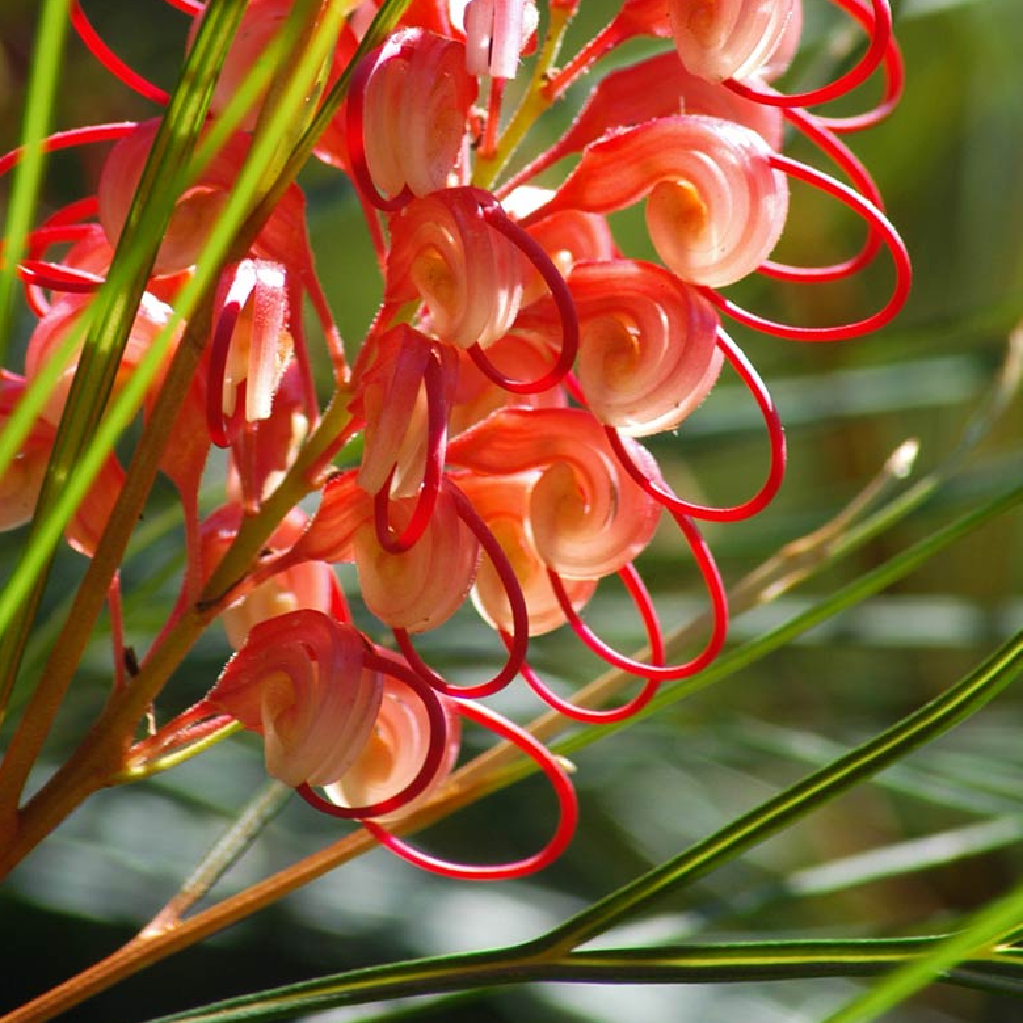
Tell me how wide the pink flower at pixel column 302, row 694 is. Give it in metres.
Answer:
0.010 metres
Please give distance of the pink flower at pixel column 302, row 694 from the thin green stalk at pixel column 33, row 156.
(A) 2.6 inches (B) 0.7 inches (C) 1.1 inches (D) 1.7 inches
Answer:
(D) 1.7 inches
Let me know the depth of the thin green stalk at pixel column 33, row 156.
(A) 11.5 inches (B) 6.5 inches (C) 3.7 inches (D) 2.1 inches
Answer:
(B) 6.5 inches
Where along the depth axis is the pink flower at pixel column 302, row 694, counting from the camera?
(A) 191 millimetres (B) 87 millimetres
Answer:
(A) 191 millimetres
